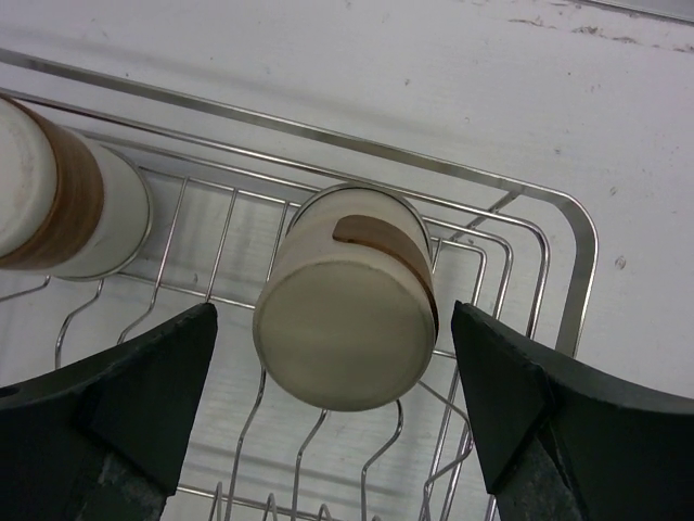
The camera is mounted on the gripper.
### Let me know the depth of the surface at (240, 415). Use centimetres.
Depth: 26.4 cm.

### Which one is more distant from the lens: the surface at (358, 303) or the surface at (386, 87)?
It's the surface at (386, 87).

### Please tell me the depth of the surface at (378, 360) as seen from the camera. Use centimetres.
Approximately 14.7 cm.

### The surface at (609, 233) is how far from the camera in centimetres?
Approximately 26.9 cm.

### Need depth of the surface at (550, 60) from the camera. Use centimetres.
27.0 cm or so.

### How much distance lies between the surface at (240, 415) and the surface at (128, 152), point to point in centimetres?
Just about 17.9 cm.

